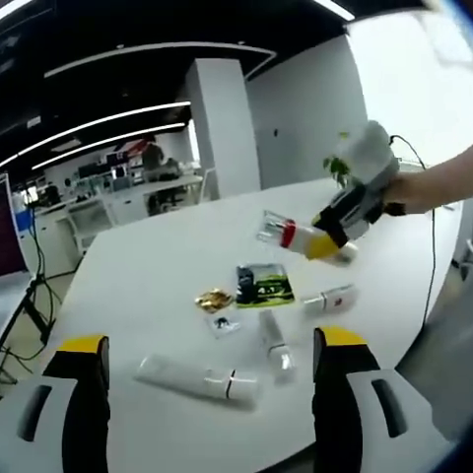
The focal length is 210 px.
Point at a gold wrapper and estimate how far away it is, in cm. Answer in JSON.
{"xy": [215, 300], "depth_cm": 42.5}
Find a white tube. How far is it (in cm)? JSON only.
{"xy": [232, 384], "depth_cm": 21.5}
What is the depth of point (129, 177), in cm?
379.2
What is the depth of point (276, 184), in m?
3.612
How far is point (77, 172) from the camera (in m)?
4.310
